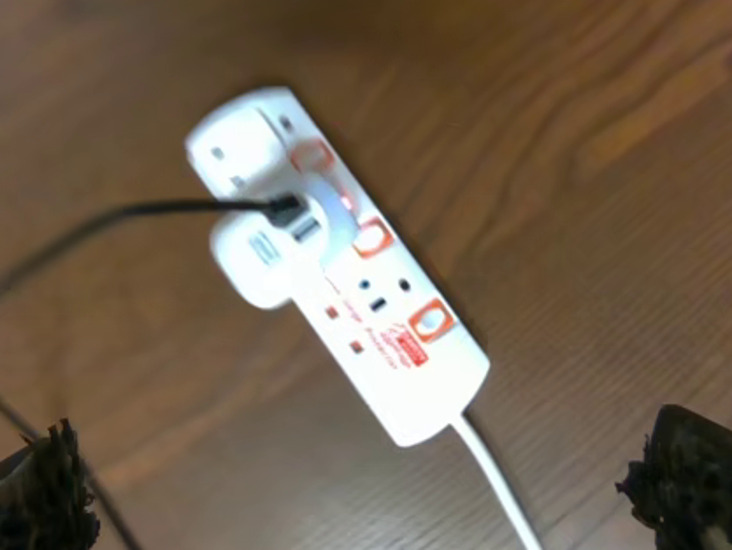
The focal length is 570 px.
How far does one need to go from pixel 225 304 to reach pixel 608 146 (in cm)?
23.8

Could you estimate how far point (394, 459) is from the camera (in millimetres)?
325

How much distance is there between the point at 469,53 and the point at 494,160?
0.214 ft

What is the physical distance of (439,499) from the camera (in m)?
0.323

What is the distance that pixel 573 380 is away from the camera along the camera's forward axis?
322mm

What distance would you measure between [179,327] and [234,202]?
0.096 meters

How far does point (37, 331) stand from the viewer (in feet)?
1.119

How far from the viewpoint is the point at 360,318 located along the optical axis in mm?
304

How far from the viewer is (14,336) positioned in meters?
0.342

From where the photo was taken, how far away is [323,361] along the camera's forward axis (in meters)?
0.330

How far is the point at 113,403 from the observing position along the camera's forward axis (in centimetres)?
33.6

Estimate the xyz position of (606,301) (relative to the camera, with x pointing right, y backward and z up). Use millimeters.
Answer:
(134, -322, -15)

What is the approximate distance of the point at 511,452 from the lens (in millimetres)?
322

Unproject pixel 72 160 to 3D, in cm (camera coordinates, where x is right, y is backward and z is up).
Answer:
(-18.2, -34.4, 7.1)

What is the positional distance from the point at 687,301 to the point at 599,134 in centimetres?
10.4

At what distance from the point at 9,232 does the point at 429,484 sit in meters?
0.296

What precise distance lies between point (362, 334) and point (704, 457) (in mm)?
232

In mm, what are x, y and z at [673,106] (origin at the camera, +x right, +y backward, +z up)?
(173, -325, 95)
